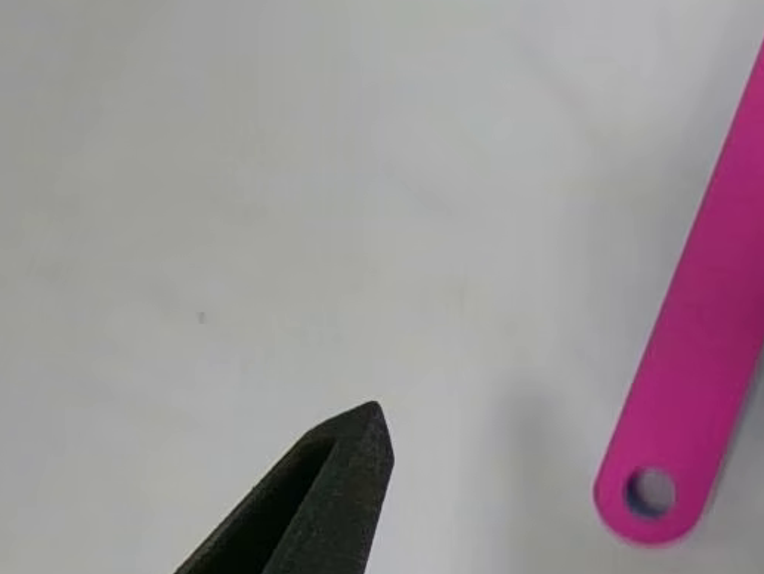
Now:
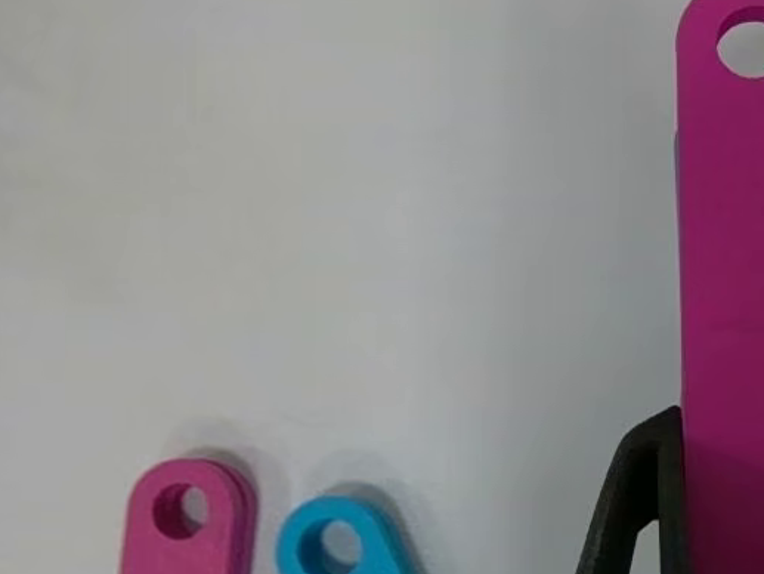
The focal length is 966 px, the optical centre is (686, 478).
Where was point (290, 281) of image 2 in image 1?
out of view
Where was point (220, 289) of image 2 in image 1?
out of view
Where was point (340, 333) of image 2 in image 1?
out of view
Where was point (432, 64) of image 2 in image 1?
out of view
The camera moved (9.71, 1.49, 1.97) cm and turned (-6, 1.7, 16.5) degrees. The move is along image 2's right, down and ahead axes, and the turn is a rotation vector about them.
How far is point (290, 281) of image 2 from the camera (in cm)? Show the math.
Match in image 1: out of view, so can't triangulate
Depth by eye ≈ 16.2 cm
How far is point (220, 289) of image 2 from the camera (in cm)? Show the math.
Match in image 1: out of view, so can't triangulate
Depth by eye ≈ 16.2 cm
